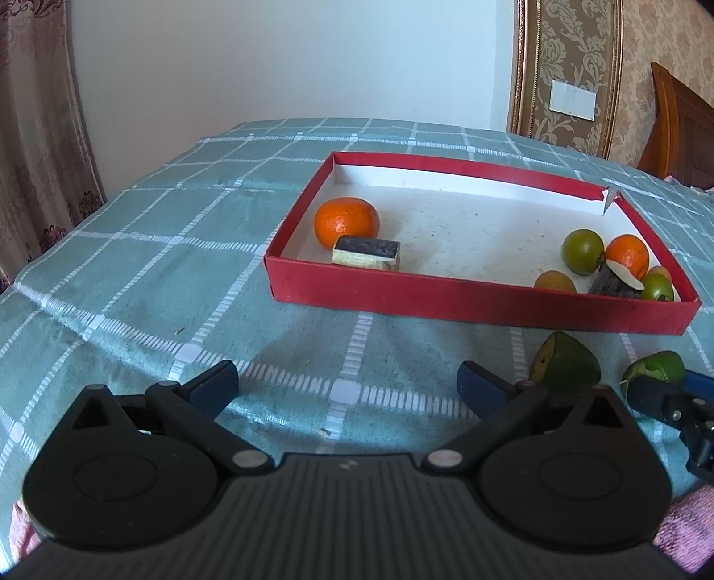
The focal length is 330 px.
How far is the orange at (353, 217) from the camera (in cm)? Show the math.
Actual size ≈ 4.2 cm
Opposite edges: (314, 229), (376, 211)
Apparent size = √((376 − 314)² + (229 − 211)²) = 65 px
Depth = focal length × actual size ÷ apparent size = 330 × 4.2 ÷ 65 = 21.3 cm
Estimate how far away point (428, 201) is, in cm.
29.2
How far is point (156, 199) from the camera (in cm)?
33.7
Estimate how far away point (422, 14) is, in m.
0.616
